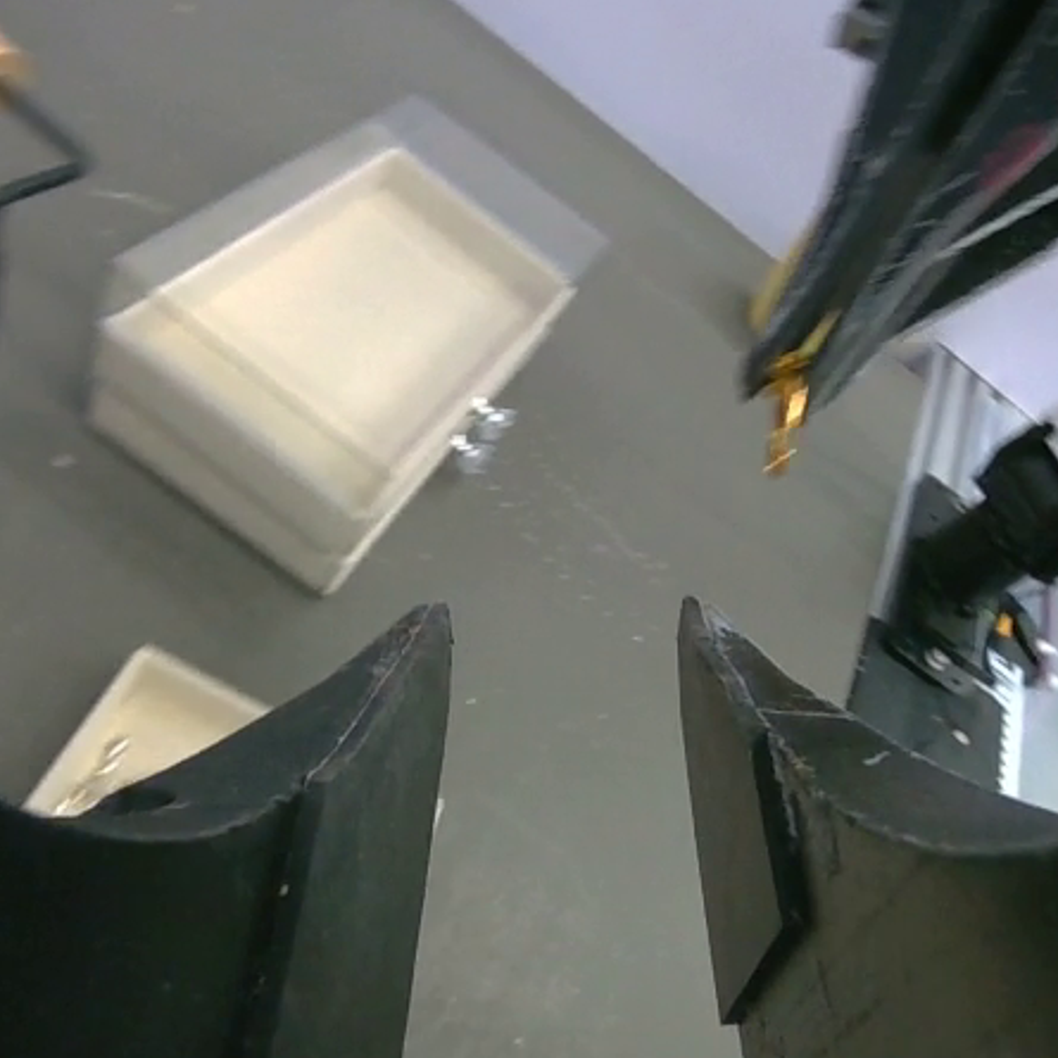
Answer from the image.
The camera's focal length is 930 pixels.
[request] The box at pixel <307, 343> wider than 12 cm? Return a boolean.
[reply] true
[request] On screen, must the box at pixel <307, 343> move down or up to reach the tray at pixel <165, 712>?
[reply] down
